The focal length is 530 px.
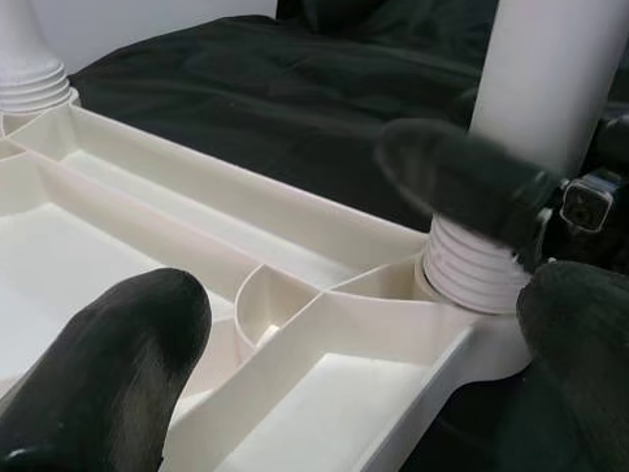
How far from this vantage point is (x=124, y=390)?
0.214 ft

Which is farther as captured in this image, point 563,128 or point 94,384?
point 563,128

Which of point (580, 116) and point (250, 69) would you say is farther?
point (250, 69)

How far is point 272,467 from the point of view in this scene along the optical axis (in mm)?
154

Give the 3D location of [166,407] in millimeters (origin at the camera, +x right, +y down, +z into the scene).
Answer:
(-23, 26, 80)

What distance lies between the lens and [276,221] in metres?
0.24

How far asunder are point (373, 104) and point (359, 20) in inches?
7.41

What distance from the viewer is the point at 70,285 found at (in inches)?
9.25

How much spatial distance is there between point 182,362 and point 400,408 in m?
0.10

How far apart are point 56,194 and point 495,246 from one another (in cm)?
22.6

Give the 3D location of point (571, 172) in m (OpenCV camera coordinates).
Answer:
(0.073, -0.018, 0.149)

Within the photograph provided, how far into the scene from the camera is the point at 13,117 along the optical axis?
1.001 ft

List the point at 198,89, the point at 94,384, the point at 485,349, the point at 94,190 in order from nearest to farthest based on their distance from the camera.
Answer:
the point at 94,384, the point at 485,349, the point at 94,190, the point at 198,89

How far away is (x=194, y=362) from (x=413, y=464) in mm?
105

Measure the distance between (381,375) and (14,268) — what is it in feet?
0.58

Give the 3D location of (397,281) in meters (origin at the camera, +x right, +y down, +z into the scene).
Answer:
(0.032, 0.018, 0.205)

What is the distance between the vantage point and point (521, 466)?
16.4 centimetres

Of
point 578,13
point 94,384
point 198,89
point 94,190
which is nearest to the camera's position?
point 94,384

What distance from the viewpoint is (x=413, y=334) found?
186mm

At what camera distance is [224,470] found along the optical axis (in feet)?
0.51

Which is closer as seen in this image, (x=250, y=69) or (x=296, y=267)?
(x=296, y=267)

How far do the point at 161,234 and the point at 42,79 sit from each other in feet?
0.45

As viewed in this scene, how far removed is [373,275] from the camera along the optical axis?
202 mm
